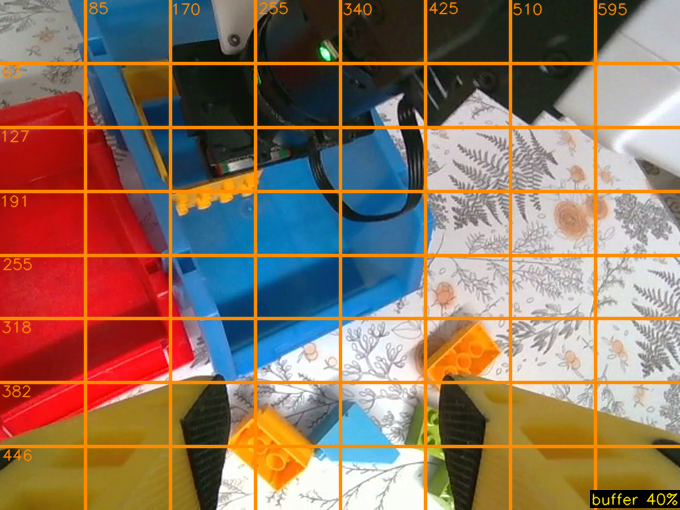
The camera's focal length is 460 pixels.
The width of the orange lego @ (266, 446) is 5.0 centimeters.
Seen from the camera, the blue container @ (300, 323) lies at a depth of 29.7 centimeters.
